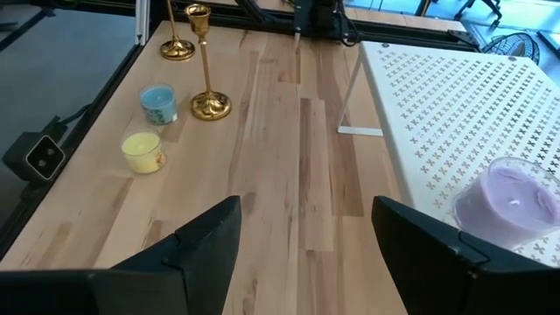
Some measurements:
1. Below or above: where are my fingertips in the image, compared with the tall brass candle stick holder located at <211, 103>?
Below.
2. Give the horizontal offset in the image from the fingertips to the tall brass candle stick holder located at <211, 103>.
132 mm to the left.
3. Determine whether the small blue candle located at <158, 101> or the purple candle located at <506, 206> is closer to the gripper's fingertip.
The purple candle.
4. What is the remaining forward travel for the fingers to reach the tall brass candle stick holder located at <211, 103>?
365 mm.
